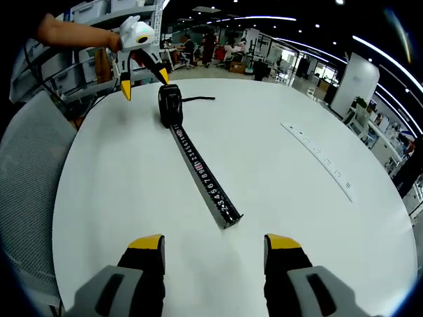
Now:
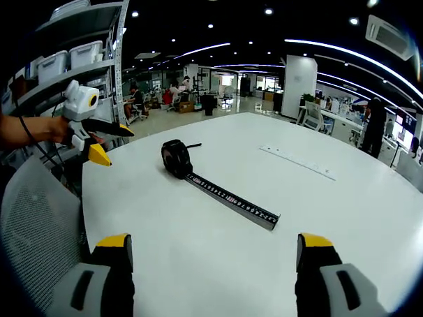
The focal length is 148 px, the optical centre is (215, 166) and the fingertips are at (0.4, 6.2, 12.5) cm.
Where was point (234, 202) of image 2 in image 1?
[199, 172]
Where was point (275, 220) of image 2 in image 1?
[233, 219]
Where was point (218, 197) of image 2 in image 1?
[187, 160]
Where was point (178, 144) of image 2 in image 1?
[172, 88]
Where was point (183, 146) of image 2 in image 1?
[176, 92]
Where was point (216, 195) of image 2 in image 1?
[186, 156]
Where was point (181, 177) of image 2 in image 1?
[167, 125]
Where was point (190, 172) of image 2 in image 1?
[178, 122]
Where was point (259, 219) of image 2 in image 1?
[214, 208]
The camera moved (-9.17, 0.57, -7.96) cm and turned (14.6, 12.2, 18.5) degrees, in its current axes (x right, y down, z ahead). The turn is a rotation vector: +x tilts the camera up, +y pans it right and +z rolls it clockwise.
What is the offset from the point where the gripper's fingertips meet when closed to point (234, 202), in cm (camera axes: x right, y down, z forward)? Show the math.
Match in image 1: (199, 172)
Lens distortion: small
Without the rotation = (199, 172) rotated by (-14.6, -12.2, -18.5) degrees = (174, 222)
Parallax in x = 174 - 234 = -60 px
Pixels from centre = 174 - 215 = -41 px
Depth = (focal length * move right - pixels from centre * move ahead) / parallax = (148 * (-9.17) - (-41) * (-7.96)) / (-60) = (-1357.16 - 326.36) / (-60) = -1683.52 / (-60) = 28.1 cm
Right of the camera = (x - centre x) * depth / focal length = (234 - 215) * 28.1 / 148 = 3.6 cm
Down from the camera = (y - centre y) * depth / focal length = (202 - 166) * 28.1 / 148 = 6.8 cm
From the fingertips = (right, down, depth) - fingertips = (3.6, 6.8, 28.1) - (0.4, 6.2, 12.5) = (3.2, 0.6, 15.6) cm
Between the fingers? no
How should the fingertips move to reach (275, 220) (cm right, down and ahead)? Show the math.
Match in image 1: (233, 219)
Lens distortion: too large to triangulate
Estimated depth: about 23.3 cm
Right of the camera: about 10.5 cm
Down from the camera: about 9.5 cm
From the fingertips = (right, down, depth) - fingertips = (10.5, 9.5, 23.3) - (0.4, 6.2, 12.5) = (10.1, 3.3, 10.8) cm
Between the fingers? no
